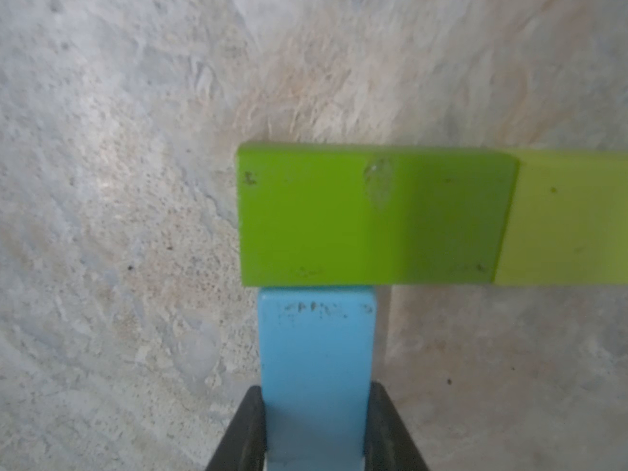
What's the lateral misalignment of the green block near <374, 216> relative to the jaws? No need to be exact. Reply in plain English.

Should be 13 millimeters to the right.

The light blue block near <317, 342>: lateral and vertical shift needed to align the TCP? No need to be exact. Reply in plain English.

That's 1 millimeter to the right and 27 millimeters up.

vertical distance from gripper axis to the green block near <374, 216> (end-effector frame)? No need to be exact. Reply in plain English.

56 millimeters up.

